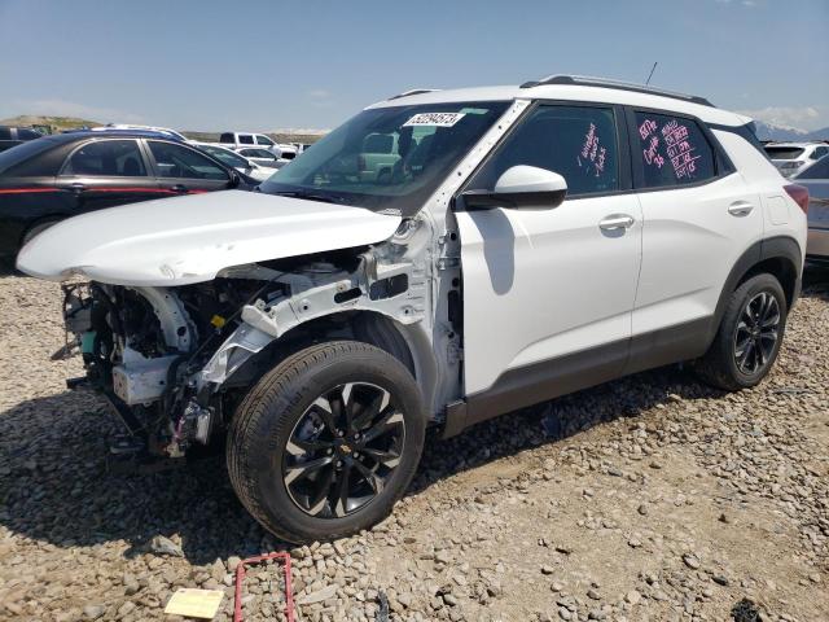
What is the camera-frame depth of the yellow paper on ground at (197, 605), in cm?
237.7
